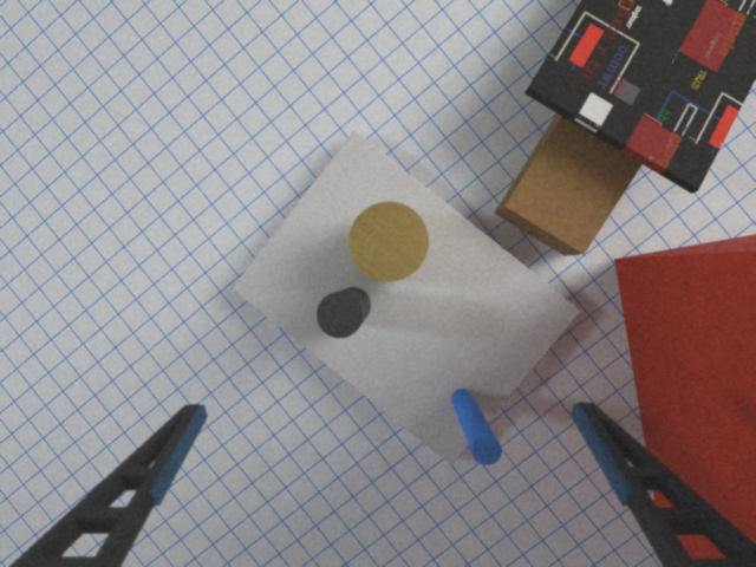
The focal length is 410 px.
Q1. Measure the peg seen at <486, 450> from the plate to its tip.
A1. 2.3 in

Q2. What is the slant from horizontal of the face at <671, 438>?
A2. 90 degrees

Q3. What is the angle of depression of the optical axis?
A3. 87 degrees

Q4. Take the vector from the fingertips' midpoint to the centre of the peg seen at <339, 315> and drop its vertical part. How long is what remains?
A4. 1.1 in

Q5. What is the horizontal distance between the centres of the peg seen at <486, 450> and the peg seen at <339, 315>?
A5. 2.7 in

